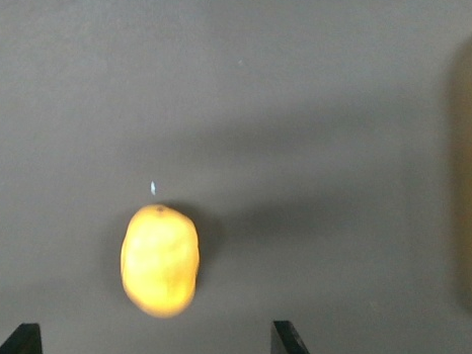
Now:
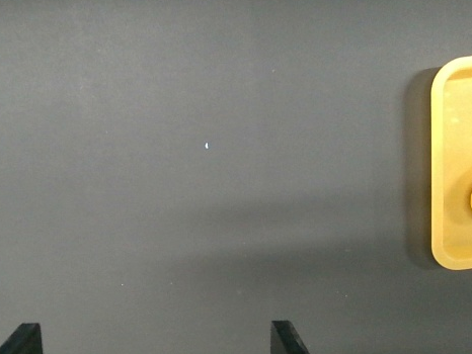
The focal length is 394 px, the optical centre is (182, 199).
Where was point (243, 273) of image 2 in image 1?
out of view
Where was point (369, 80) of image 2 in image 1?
[394, 57]
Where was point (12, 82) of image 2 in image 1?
out of view
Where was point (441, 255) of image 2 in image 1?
out of view
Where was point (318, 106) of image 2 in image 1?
[316, 108]
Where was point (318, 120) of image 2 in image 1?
[318, 130]
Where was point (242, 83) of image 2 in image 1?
[192, 86]
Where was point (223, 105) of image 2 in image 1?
[166, 124]
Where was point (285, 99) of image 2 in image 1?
[262, 103]
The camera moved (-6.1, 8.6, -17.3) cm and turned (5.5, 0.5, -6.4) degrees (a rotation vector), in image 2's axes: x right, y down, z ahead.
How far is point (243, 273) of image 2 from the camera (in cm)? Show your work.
Same point in image 1: out of view, so can't triangulate
Estimated depth ≈ 52.5 cm
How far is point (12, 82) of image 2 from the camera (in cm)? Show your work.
Same point in image 1: out of view, so can't triangulate
Estimated depth ≈ 48.0 cm
